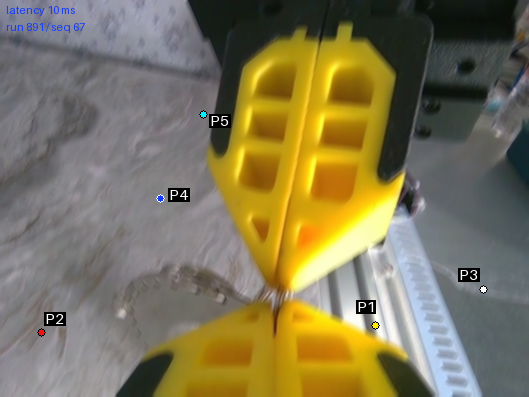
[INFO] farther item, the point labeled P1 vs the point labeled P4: the point labeled P4
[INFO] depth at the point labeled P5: 49 cm
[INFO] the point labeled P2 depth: 23 cm
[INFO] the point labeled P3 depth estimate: 34 cm
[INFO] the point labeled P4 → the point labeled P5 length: 19 cm
